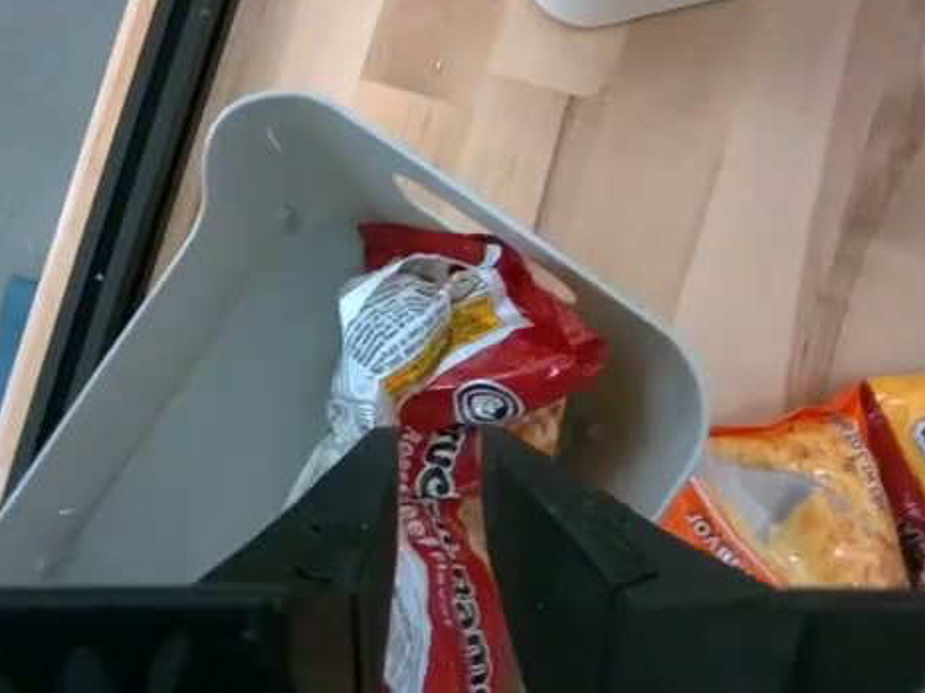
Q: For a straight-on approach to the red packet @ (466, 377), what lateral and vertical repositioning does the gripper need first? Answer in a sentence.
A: Translate 0.3 inches right and 0.1 inches up.
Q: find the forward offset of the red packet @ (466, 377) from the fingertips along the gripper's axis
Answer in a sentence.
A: That'd be 1.2 inches.
